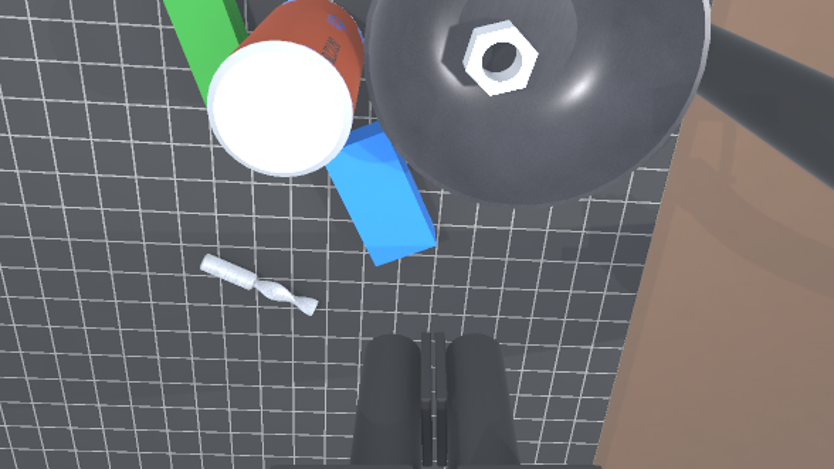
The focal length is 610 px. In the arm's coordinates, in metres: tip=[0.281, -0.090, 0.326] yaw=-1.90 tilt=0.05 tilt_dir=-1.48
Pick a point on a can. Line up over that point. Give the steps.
Can: pixel (290, 89)
Going straight down, the gripper lands at: (411, 66)
Gap right in the image ~ -0.055 m
Gap up in the image ~ 0.020 m, after correcting for the viewing angle (in raw pixels, the point is below the landing spot)
Image right, in the arm's axes = (cos(yaw), sin(yaw)) = (cos(-1.90), sin(-1.90)) = (-0.323, -0.946)
Image up, in the arm's axes = (-sin(yaw), cos(yaw)) = (0.946, -0.323)
Move = gap right * image right + gap up * image up = -0.055 * (-0.323, -0.946) + 0.020 * (0.946, -0.323) = (0.037, 0.046) m
Target = tip + move = (0.281, -0.090) + (0.037, 0.046) = (0.318, -0.044) m
Length of the move = sqrt(0.037**2 + 0.046**2) = 0.059 m
Lined up already (within 0.02 m)? 0.059 >= 0.02, so no
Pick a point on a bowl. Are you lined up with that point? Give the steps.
Bowl: pixel (580, 16)
Going straight down, the gripper lands at: (411, 66)
Gap right in the image ~ 0.106 m
Gap up in the image ~ 0.025 m
Image right, in the arm's axes = (cos(yaw), sin(yaw)) = (cos(-1.90), sin(-1.90)) = (-0.323, -0.946)
Image up, in the arm's axes = (-sin(yaw), cos(yaw)) = (0.946, -0.323)
Move = gap right * image right + gap up * image up = 0.106 * (-0.323, -0.946) + 0.025 * (0.946, -0.323) = (-0.011, -0.108) m
Target = tip + move = (0.281, -0.090) + (-0.011, -0.108) = (0.270, -0.198) m
Length of the move = sqrt((-0.011)**2 + (-0.108)**2) = 0.109 m
Lined up (within 0.02 m)? 0.109 >= 0.02, so no
